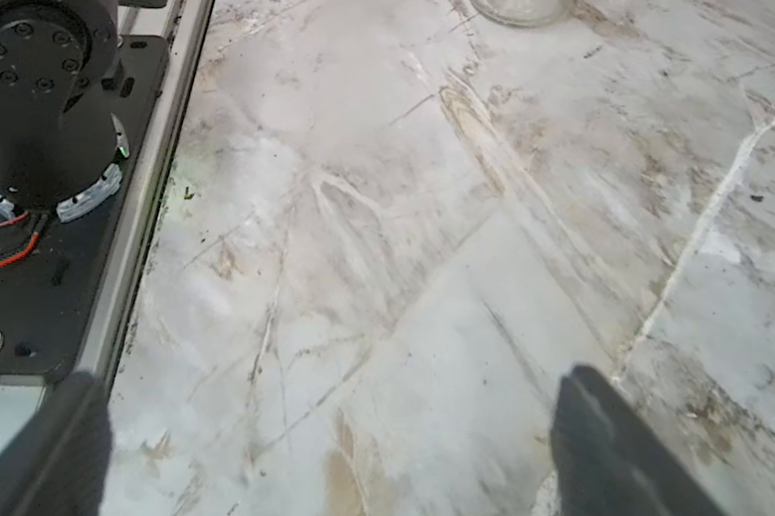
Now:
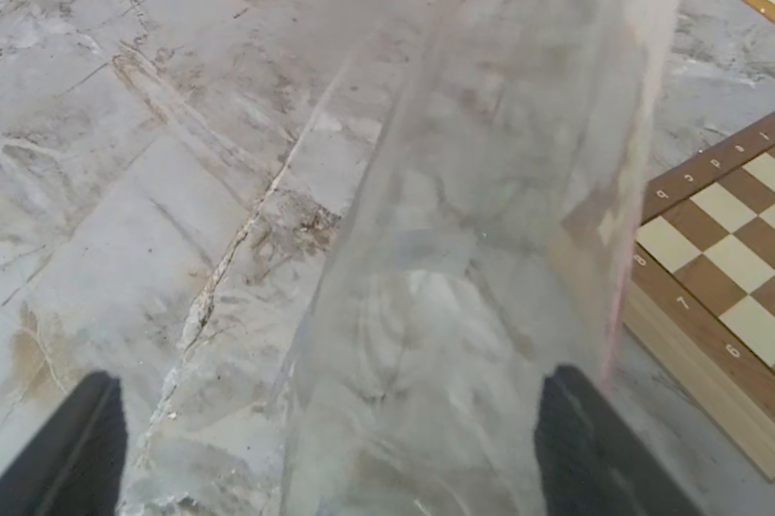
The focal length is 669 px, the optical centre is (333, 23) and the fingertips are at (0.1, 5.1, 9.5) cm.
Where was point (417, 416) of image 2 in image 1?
out of view
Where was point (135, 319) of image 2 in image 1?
[468, 484]
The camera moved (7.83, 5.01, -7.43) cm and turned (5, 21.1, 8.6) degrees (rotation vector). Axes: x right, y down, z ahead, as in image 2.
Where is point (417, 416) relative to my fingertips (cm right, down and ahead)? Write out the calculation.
In image 1: out of view, so can't triangulate
Depth by eye ≈ 11.8 cm
Right of the camera ≈ 1.5 cm
Down from the camera ≈ 6.5 cm
Offset = (right, down, depth) - fingertips = (1.5, 6.5, 11.8) - (0.1, 5.1, 9.5) = (1.4, 1.4, 2.3) cm
Would closing now pinch that exact spot? no
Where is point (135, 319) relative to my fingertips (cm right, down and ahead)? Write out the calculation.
In image 1: (468, 484)
Lens distortion: small
With the camera's turn undone = (468, 484) rotated by (-5, -21.1, -8.6) degrees = (295, 554)
Disparity in y = 554 - 319 = 235 px
Pixels from centre = 554 - 23 = 531 px
Depth = (focal length × move down - pixels from centre × move ahead) / disparity = (669 × 5.01 - 531 × (-7.43)) / 235 = (3351.69 - (-3945.33)) / 235 = 7297.02 / 235 = 31.1 cm
Right of the camera ≈ -9.2 cm
Down from the camera ≈ 12.9 cm
Offset = (right, down, depth) - fingertips = (-9.2, 12.9, 31.1) - (0.1, 5.1, 9.5) = (-9.3, 7.8, 21.6) cm
Would closing now pinch that exact spot? no
